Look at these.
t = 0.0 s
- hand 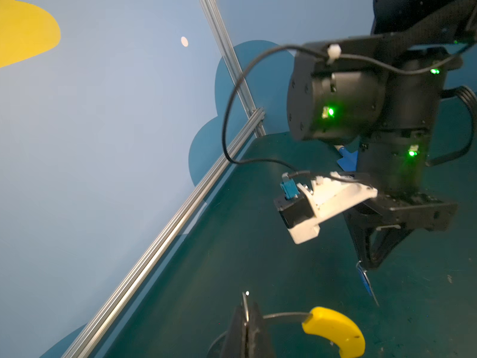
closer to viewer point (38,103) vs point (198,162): point (38,103)
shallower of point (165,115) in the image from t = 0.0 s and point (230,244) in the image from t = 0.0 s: point (230,244) in the image from t = 0.0 s
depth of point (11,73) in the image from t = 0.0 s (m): 0.370
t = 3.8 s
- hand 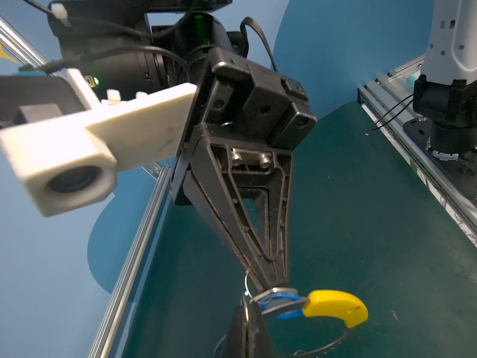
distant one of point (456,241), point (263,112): point (456,241)
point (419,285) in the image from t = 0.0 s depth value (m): 0.276
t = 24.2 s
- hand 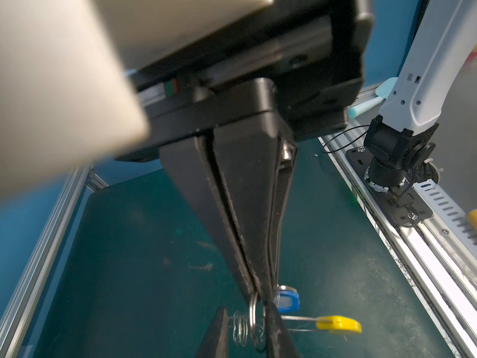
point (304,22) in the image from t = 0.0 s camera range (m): 0.614
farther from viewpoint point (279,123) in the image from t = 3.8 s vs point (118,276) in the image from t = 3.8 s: point (118,276) in the image from t = 3.8 s
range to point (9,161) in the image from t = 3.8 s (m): 0.067
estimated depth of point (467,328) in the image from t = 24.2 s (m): 0.254
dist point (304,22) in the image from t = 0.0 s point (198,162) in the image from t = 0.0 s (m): 0.491
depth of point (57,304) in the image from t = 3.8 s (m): 0.411
